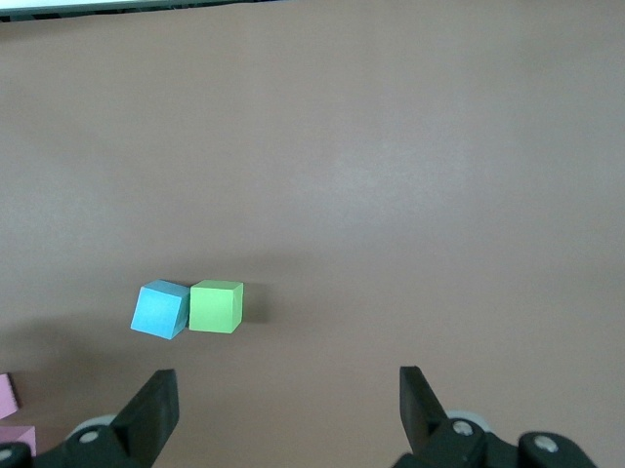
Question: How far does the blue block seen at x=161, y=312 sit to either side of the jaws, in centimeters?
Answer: 19.5 left

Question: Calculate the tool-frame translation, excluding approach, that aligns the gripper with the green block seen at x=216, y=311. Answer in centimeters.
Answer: 12.0 left, 8.4 down

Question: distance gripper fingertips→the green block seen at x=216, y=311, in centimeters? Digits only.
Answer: 37.3

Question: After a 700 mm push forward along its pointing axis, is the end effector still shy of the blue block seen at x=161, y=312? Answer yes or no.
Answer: no

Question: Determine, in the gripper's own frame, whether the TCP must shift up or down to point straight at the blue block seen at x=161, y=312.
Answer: down

